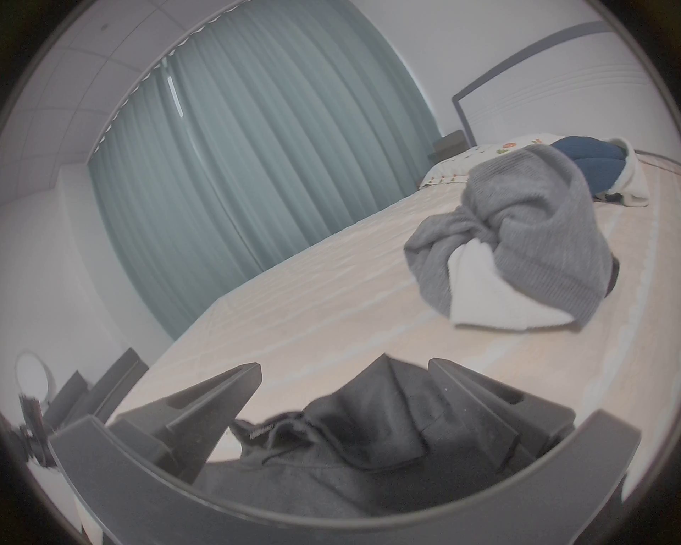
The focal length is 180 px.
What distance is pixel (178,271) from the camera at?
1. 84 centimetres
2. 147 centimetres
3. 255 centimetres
2
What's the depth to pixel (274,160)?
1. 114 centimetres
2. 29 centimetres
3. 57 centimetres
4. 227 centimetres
1
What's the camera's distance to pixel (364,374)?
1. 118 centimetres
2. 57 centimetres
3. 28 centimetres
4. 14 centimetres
4
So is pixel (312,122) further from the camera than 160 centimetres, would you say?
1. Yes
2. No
2
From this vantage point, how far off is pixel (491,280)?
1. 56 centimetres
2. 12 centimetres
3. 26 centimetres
2
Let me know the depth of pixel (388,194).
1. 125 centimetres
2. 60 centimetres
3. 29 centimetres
1
